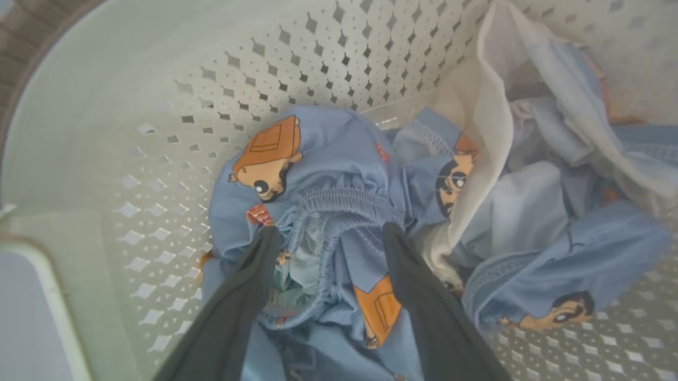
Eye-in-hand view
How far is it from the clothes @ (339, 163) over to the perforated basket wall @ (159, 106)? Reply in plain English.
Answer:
It comes to 3.5 inches.
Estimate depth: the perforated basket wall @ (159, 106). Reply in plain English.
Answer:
Looks like 4.7 inches.
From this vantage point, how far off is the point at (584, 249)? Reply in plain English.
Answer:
About 3.6 inches.
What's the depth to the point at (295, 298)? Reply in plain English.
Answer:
The camera is 4.7 inches from the point at (295, 298).
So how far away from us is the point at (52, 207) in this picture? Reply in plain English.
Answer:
I'd estimate 4.1 inches.
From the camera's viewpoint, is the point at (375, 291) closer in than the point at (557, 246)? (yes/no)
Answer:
No.
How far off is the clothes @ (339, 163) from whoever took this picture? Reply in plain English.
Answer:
I'd estimate 4.5 inches.
